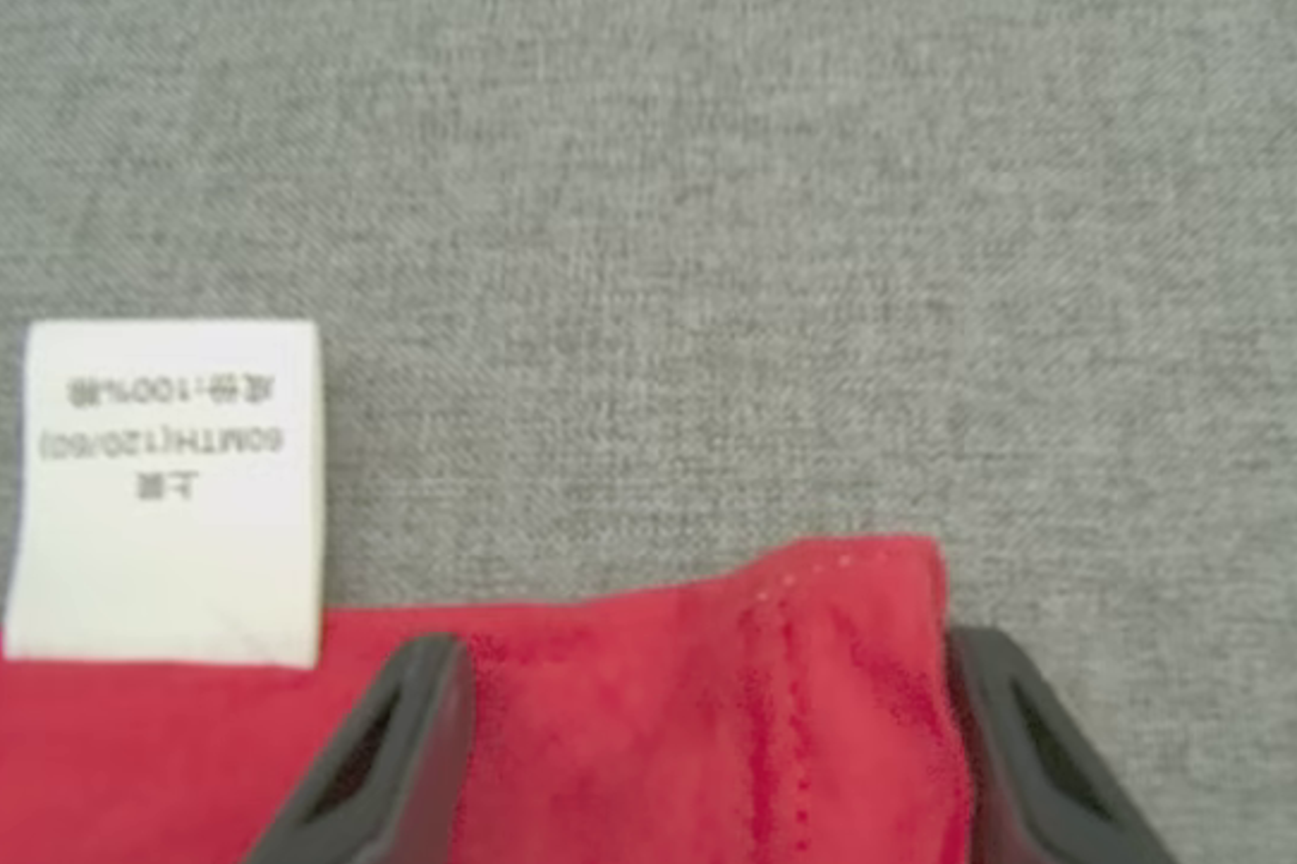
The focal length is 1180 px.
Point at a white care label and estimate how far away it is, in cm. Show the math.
Pixel: (173, 458)
Opposite edges: (161, 658), (169, 321)
Size in the image = sqrt((169 - 161)**2 + (658 - 321)**2) = 337 px
Real size ~ 3.1 cm
Depth = focal length * real size / size in the image = 1180 * 3.1 / 337 = 10.9 cm
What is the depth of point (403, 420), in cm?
11.9
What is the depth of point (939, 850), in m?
0.096
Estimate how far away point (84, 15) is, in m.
0.138
